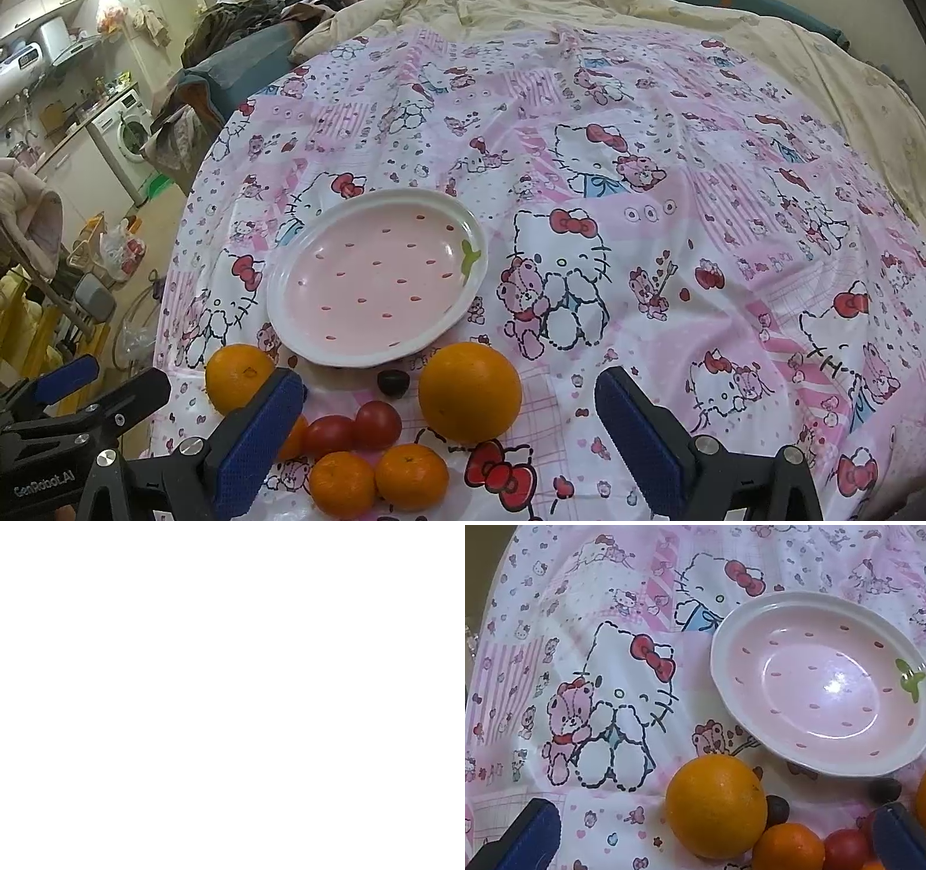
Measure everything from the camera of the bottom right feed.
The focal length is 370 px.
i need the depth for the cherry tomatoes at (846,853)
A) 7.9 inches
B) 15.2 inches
A
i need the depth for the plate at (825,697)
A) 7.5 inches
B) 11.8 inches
B
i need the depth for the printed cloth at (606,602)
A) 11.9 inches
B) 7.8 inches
A
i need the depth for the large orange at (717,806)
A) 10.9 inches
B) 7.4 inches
B
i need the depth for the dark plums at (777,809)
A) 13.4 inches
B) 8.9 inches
B
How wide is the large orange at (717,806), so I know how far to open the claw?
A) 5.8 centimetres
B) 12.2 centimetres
A
